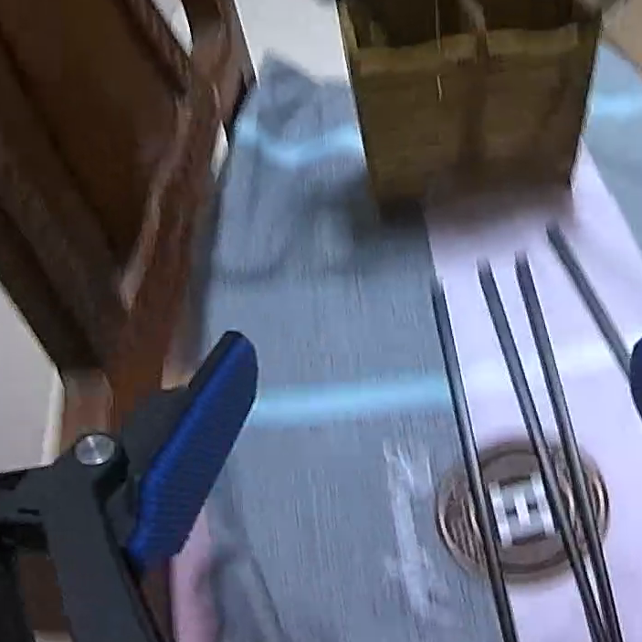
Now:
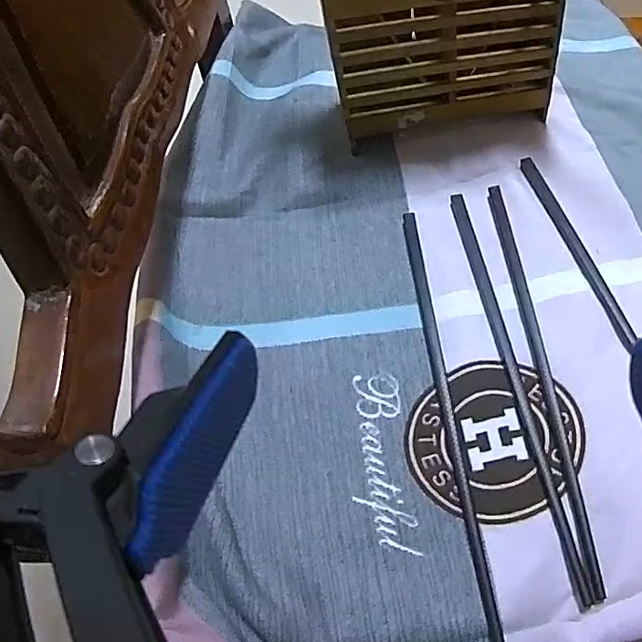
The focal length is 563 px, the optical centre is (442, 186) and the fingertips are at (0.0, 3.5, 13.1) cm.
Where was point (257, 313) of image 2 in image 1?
[287, 384]
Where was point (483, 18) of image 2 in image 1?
[511, 86]
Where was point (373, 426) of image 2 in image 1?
[403, 496]
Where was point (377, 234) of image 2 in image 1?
[406, 306]
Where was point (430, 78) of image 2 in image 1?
[458, 146]
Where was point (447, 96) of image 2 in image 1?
[475, 163]
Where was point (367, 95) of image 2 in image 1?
[395, 162]
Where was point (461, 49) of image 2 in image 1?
[489, 117]
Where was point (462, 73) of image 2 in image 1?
[490, 140]
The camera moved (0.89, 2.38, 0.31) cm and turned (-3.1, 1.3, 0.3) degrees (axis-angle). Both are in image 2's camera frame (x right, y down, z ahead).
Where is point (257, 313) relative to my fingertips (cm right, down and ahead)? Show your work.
In image 1: (287, 384)
Lens distortion: too large to triangulate
Estimated depth: about 28.4 cm
Right of the camera: about -9.8 cm
Down from the camera: about 6.8 cm
Offset = (right, down, depth) - fingertips = (-9.8, 6.8, 28.4) - (0.0, 3.5, 13.1) = (-9.8, 3.3, 15.3) cm
Would closing now pinch that exact spot? no
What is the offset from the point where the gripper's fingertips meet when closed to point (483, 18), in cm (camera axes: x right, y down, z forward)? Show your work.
In image 1: (511, 86)
Lens distortion: too large to triangulate
Estimated depth: about 31.1 cm
Right of the camera: about 2.4 cm
Down from the camera: about -9.6 cm
Offset = (right, down, depth) - fingertips = (2.4, -9.6, 31.1) - (0.0, 3.5, 13.1) = (2.4, -13.1, 18.0) cm
Would closing now pinch that exact spot? no
